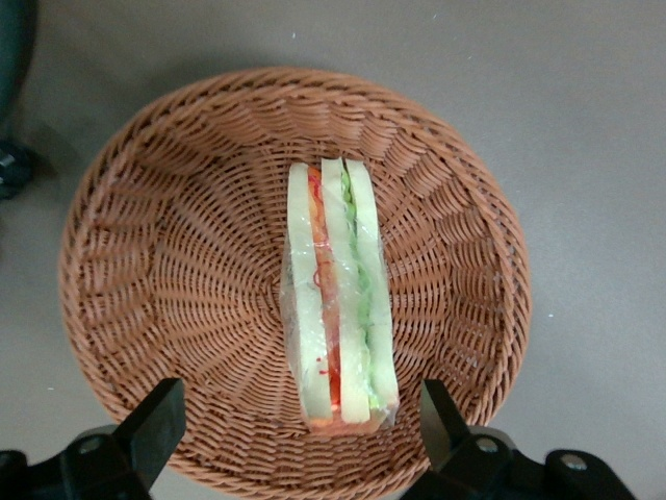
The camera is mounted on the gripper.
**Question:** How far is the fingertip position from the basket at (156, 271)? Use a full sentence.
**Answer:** The straight-line distance between the gripper tips and the basket is 17.8 centimeters.

